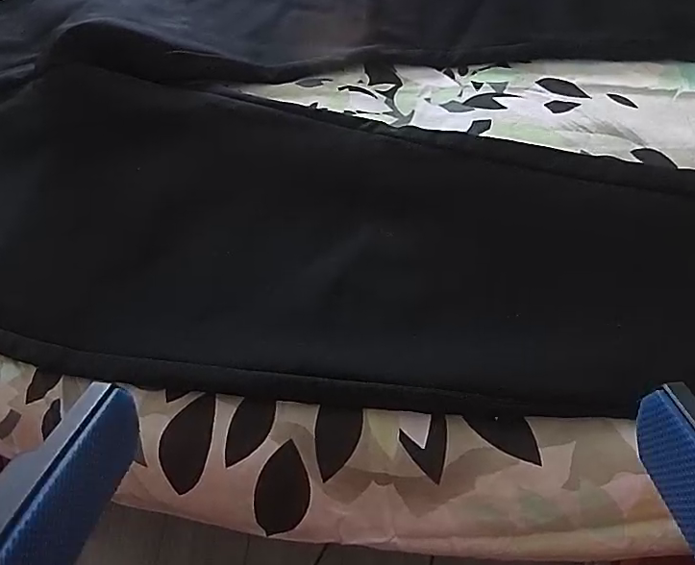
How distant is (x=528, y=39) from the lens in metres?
0.419

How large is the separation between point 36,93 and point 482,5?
368mm

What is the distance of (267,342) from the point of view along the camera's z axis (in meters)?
0.302

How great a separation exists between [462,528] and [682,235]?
0.669ft

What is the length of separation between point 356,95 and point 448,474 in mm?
259

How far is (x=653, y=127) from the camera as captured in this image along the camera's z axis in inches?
14.14

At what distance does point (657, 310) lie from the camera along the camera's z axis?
286 mm

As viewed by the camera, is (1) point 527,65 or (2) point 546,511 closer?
(2) point 546,511

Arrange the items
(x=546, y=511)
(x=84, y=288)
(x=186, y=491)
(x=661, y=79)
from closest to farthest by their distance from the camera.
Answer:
(x=546, y=511) < (x=186, y=491) < (x=84, y=288) < (x=661, y=79)

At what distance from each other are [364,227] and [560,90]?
0.612 feet

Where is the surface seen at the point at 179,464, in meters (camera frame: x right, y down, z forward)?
(-0.087, 0.096, 0.290)

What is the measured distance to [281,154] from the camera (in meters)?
0.358

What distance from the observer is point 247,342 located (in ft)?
0.995

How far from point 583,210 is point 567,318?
0.071 m

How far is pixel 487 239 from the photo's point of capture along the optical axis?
31.9cm

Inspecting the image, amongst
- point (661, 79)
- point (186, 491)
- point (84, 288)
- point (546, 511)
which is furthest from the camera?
point (661, 79)

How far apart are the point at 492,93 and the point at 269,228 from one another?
0.187 m

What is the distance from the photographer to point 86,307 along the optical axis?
321 millimetres

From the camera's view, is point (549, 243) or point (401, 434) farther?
point (549, 243)

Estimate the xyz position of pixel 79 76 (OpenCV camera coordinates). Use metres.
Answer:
(-0.205, -0.150, 0.395)

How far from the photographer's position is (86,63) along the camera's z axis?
40.0 cm

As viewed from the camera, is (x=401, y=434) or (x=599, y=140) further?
(x=599, y=140)

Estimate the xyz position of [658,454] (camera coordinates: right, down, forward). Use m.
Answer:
(0.061, 0.036, 0.102)
